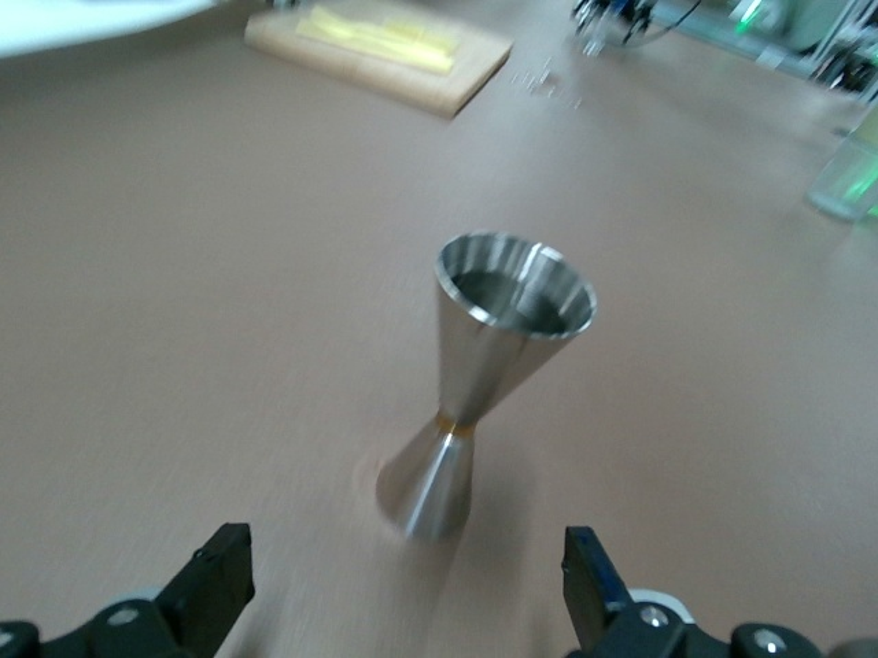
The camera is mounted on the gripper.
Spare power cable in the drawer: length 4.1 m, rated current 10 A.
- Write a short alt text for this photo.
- A double-ended metal measuring cup stands on a brownish table in front of two black gripper fingers, with a board and other items blurred behind it.
- The steel jigger at (484, 398): how do the jaws need to move on all three axes to get there? Give it in inches. Format: JSON Positive means left and up and forward.
- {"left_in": -0.9, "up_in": 1.7, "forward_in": 0.1}
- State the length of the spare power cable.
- The spare power cable is 4.1 m long.
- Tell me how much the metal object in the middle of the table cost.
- The photo can't show what it cost, so I can't tell.
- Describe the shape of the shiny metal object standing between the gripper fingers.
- It is an hourglass shape, with two cones joined at a narrow waist.
